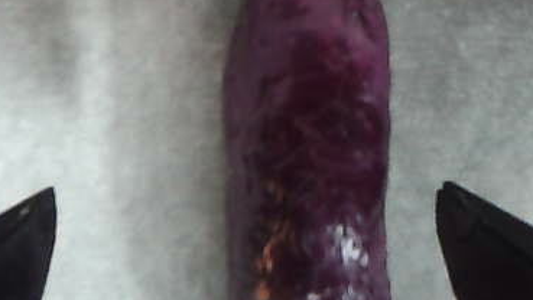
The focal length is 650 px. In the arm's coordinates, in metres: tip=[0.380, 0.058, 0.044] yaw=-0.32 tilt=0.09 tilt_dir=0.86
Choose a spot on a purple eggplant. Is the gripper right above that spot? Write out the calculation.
Purple eggplant: pixel (312, 160)
Spot straight below the gripper: (247, 207)
Gap right in the image ≈ 0.012 m
Gap up in the image ≈ 0.014 m
Image right, in the arm's axes = (cos(yaw), sin(yaw)) = (cos(-0.32), sin(-0.32)) = (0.949, -0.315)
Image up, in the arm's axes = (-sin(yaw), cos(yaw)) = (0.315, 0.949)
Move = gap right * image right + gap up * image up = 0.012 * (0.949, -0.315) + 0.014 * (0.315, 0.949) = (0.016, 0.010) m
New position = tip + move = (0.380, 0.058) + (0.016, 0.010) = (0.396, 0.068) m
Distance to move = sqrt(0.016^2 + 0.010^2) = 0.019 m
Lined up (within 0.02 m)? 0.019 < 0.02, so yes
